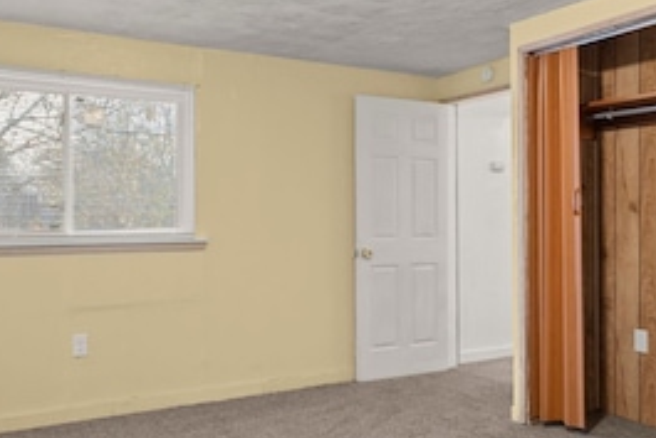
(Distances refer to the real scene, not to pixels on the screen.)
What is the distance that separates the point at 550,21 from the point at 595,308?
1715mm

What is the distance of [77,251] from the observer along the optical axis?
4.25m

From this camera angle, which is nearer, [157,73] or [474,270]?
[157,73]

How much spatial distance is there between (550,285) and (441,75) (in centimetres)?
229

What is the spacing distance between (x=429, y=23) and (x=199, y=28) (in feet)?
4.38

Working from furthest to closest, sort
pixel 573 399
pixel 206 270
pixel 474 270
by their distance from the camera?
pixel 474 270, pixel 206 270, pixel 573 399

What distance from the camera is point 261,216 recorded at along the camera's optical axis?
16.2 ft

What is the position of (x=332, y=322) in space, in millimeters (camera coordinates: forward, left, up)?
(5206, -39, -757)

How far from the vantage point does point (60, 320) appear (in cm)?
421

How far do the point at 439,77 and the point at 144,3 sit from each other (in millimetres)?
2726

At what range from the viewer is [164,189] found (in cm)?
461

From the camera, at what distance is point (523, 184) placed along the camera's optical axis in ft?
13.5

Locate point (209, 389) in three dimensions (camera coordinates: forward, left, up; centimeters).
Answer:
(468, 77, -111)

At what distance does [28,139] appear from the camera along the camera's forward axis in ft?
13.5

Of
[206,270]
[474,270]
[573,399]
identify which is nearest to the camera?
[573,399]

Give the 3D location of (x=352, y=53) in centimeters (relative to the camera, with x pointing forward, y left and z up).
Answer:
(490, -17, 112)

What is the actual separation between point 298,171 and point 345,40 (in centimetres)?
100

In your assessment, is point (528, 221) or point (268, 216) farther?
point (268, 216)

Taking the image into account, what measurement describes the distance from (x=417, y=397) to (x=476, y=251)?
1837mm

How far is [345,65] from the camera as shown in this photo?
17.3 ft

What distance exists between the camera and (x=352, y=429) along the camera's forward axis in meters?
4.00

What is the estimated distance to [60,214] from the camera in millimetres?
4222
